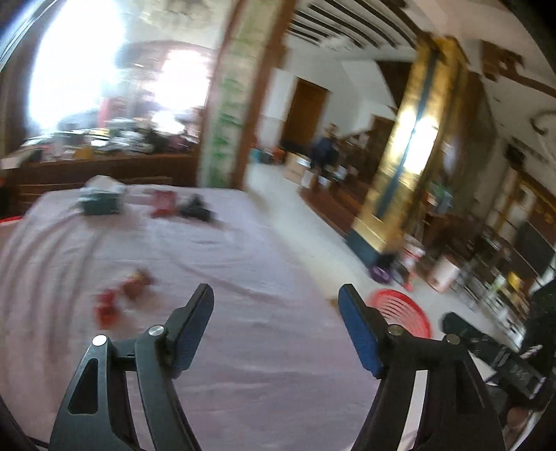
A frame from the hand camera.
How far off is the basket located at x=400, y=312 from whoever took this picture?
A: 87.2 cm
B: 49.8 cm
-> B
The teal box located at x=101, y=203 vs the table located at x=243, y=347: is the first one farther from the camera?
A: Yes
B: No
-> A
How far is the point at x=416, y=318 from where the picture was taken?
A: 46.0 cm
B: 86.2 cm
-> A
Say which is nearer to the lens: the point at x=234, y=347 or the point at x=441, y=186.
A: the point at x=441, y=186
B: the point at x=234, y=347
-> B
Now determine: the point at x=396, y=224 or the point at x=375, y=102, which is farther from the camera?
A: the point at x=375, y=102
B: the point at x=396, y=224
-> A
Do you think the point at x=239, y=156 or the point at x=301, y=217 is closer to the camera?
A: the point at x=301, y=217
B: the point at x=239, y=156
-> B
